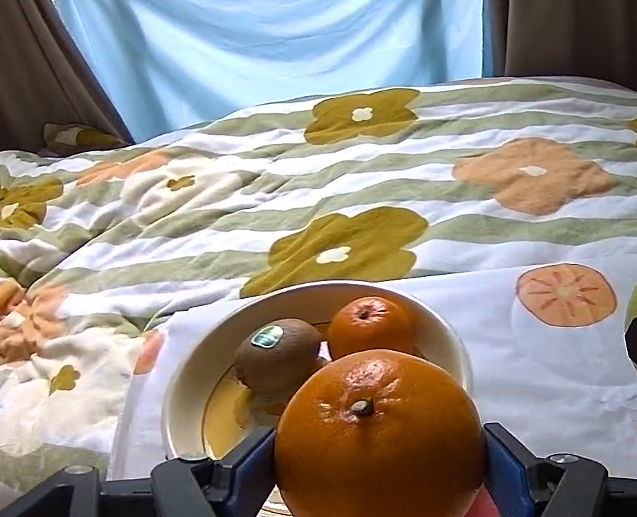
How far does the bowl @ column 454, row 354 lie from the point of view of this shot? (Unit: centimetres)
About 32.0 cm.

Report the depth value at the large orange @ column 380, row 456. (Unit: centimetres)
About 11.5 cm.

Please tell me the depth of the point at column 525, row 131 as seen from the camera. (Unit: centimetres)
About 103.5 cm.

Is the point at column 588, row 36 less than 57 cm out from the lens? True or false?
False.

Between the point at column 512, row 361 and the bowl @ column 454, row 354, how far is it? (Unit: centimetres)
About 5.6 cm.

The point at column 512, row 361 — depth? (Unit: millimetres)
About 344 mm.

